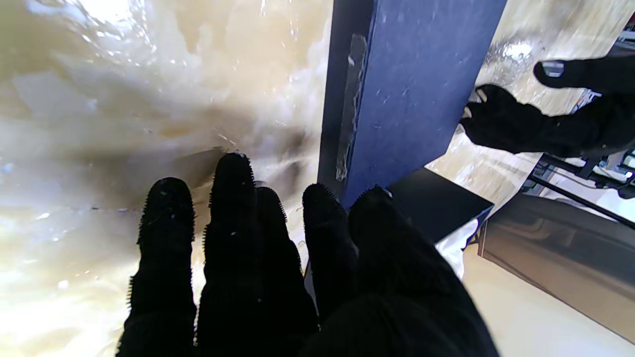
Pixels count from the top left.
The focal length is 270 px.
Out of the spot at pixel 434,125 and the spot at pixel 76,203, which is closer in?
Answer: When the spot at pixel 434,125 and the spot at pixel 76,203 are compared by distance to the camera, the closer is the spot at pixel 76,203.
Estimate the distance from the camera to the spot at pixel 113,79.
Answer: From the viewpoint of this photo, the spot at pixel 113,79 is 9 cm away.
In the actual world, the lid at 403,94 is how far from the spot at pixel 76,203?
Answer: As the crow flies, the lid at 403,94 to the spot at pixel 76,203 is 16 cm.
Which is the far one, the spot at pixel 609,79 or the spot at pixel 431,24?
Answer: Comparing how far the spot at pixel 609,79 and the spot at pixel 431,24 are from the camera, the farther is the spot at pixel 609,79.
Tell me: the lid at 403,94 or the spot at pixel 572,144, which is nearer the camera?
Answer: Depth-wise, of the lid at 403,94 and the spot at pixel 572,144, the nearer is the lid at 403,94.
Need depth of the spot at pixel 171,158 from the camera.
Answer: The spot at pixel 171,158 has a depth from the camera of 12 cm.
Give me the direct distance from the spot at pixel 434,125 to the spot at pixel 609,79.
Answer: The vector from the spot at pixel 434,125 to the spot at pixel 609,79 has a length of 14 cm.
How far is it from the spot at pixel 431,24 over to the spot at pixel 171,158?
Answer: The distance from the spot at pixel 431,24 to the spot at pixel 171,158 is 14 cm.
